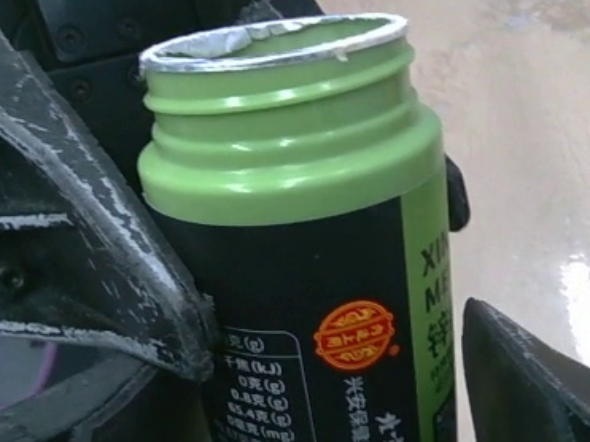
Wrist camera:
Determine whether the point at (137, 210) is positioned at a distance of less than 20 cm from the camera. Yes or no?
Yes

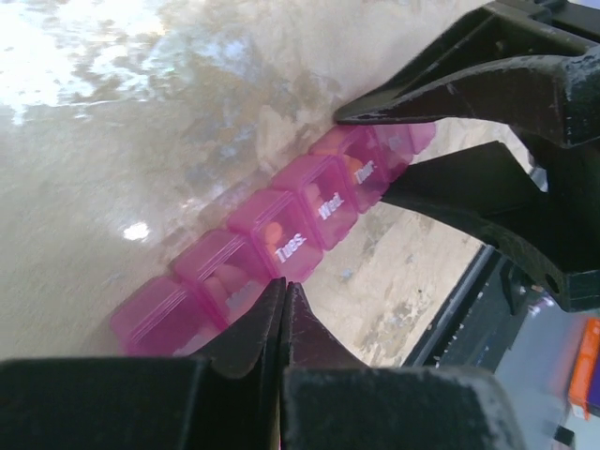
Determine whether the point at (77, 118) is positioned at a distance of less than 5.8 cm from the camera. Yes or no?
No

